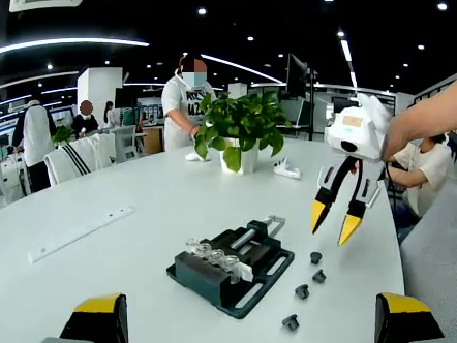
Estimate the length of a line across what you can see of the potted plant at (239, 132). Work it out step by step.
Real size ≈ 29.0 cm
Opposite edges: (196, 134), (279, 131)
Size in the image = sqrt((279 - 196)^2 + (134 - 131)^2) = 83 px
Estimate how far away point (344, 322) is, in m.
0.215
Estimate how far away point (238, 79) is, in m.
5.318
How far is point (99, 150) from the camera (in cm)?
91.8
